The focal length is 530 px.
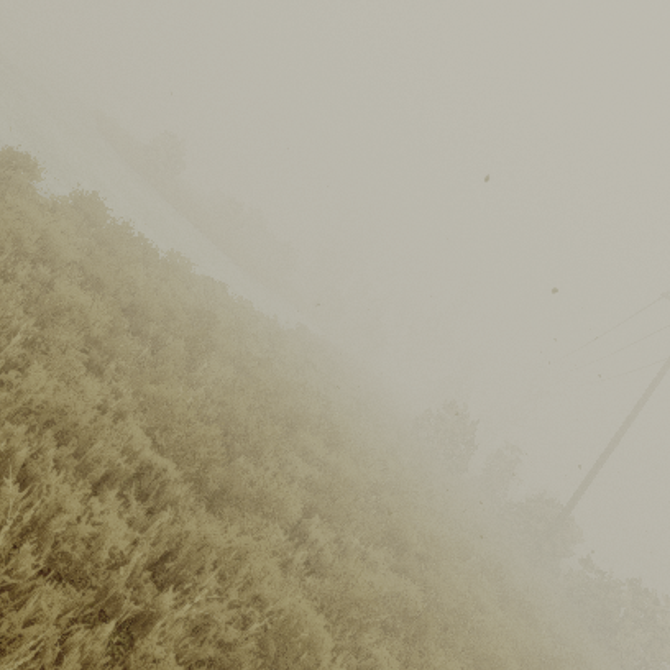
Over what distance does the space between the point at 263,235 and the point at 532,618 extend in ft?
108

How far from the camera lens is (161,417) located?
5.56 metres

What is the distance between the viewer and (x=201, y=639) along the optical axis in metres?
3.86

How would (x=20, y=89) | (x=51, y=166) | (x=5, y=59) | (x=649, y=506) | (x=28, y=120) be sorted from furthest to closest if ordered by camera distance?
(x=649, y=506), (x=5, y=59), (x=20, y=89), (x=28, y=120), (x=51, y=166)

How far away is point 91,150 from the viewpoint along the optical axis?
1970 centimetres

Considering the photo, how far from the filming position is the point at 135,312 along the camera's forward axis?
8.07 metres

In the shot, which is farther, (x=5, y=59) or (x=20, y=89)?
(x=5, y=59)

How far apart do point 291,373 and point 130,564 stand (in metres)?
10.0

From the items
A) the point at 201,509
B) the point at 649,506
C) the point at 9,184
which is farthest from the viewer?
the point at 649,506

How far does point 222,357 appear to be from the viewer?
9.35m

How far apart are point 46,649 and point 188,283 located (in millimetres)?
10371

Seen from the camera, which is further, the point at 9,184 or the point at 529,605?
the point at 529,605

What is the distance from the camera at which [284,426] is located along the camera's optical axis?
950cm

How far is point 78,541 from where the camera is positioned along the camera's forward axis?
11.5 feet

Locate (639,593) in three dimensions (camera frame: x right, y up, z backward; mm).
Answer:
(9757, -8202, -19547)

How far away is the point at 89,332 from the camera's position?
552 cm

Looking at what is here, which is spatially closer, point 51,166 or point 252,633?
point 252,633

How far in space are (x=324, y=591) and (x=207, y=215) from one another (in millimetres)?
28271

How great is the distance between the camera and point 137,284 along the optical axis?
335 inches
